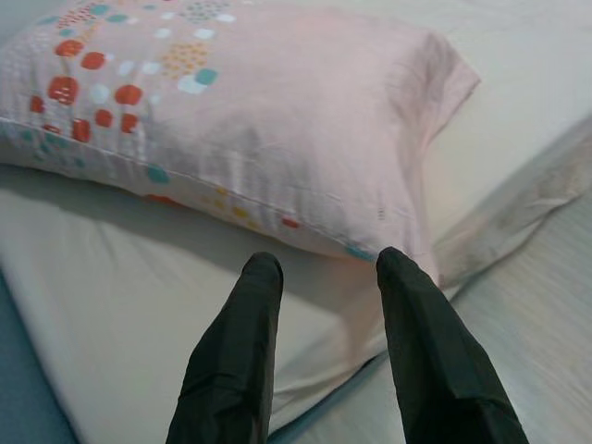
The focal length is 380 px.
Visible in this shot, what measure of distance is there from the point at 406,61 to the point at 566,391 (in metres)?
0.69

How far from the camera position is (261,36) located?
420 millimetres

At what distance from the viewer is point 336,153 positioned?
0.35 metres

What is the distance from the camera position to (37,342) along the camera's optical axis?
0.42m

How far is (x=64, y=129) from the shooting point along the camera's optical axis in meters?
0.44

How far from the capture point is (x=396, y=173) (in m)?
0.35

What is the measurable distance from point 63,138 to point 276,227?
11.00 inches

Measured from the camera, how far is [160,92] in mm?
401

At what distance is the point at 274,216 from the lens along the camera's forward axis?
1.189ft

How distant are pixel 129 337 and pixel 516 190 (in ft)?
1.68

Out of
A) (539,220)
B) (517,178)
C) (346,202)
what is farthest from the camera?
(539,220)

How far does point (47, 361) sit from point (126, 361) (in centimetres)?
8.8

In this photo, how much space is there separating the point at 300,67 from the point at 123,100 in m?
0.20

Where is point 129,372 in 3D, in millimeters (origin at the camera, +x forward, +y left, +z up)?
(392, 171, -153)

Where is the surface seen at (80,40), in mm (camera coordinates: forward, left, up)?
(455, 259, 222)

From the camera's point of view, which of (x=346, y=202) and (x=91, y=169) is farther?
(x=91, y=169)

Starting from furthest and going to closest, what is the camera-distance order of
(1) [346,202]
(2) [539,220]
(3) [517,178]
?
(2) [539,220] → (3) [517,178] → (1) [346,202]

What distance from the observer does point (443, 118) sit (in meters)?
0.52

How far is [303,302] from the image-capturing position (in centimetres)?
40.8

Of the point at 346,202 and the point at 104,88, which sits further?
the point at 104,88

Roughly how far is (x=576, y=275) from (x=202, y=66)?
89.4 cm

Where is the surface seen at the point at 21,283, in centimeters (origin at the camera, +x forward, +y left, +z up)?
(45.9, 33.0, -7.1)
